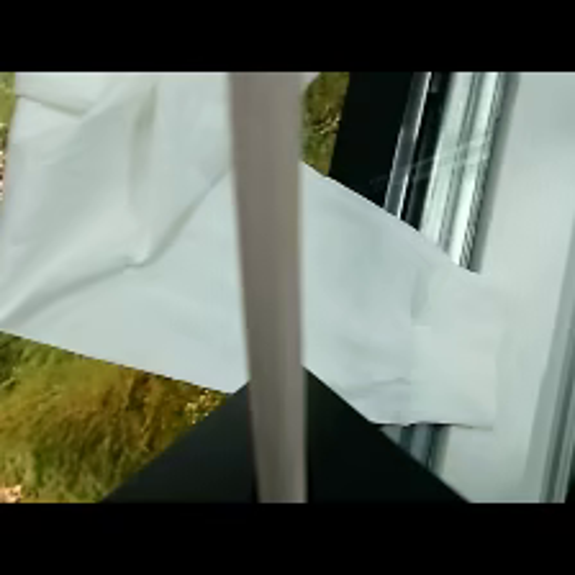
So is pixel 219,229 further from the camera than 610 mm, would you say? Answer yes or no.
No.

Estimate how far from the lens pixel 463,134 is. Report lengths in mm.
403 mm.

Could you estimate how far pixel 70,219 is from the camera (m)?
0.336 m.

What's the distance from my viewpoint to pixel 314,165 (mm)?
382 mm.

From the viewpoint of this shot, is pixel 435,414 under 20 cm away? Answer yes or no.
No.

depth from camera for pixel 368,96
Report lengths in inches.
15.4 in.

